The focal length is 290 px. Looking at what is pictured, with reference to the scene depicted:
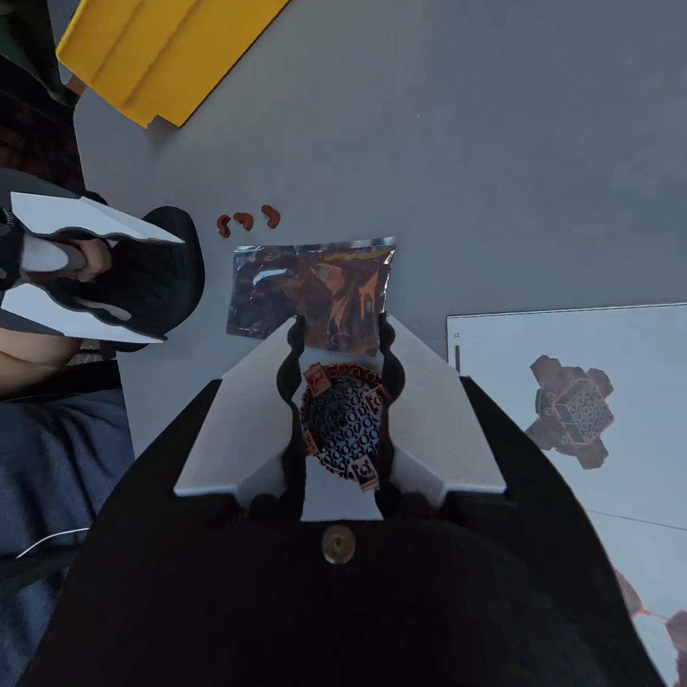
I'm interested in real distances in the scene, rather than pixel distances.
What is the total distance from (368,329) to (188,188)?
0.261m

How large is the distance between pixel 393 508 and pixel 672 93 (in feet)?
0.866

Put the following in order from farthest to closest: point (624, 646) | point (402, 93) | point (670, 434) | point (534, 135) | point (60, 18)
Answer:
point (60, 18), point (402, 93), point (534, 135), point (670, 434), point (624, 646)

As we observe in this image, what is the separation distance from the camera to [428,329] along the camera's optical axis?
18.6 centimetres

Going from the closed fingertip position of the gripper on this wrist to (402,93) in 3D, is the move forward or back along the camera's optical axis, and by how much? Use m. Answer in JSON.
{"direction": "forward", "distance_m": 0.046}

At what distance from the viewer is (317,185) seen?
230 mm

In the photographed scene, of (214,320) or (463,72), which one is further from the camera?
(214,320)

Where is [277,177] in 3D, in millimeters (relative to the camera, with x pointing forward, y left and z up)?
(249, 57, 143)

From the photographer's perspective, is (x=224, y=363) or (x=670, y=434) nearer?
(x=670, y=434)

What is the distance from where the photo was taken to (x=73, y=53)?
0.736 ft

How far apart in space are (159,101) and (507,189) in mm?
331

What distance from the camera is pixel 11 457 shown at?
0.303m

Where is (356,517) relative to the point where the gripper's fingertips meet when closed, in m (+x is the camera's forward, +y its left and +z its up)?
(0.052, -0.011, -0.137)

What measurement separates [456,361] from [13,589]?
0.424m

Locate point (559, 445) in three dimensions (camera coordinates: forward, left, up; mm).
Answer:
(151, -113, -53)

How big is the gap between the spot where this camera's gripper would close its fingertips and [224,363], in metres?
0.167

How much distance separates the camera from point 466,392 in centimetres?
8.8

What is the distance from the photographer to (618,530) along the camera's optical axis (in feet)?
0.442

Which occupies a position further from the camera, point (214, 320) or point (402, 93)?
point (214, 320)

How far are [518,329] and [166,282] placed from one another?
0.307 metres

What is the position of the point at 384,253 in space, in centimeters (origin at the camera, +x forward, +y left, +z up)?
(19.7, -2.8, 6.1)

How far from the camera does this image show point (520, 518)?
57mm

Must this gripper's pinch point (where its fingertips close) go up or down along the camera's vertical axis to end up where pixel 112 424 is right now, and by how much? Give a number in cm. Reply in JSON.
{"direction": "down", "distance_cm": 11.7}

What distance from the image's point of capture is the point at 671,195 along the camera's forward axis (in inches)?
5.31

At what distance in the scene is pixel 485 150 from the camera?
6.83 inches

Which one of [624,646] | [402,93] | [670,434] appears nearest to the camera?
[624,646]

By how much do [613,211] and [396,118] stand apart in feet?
0.475
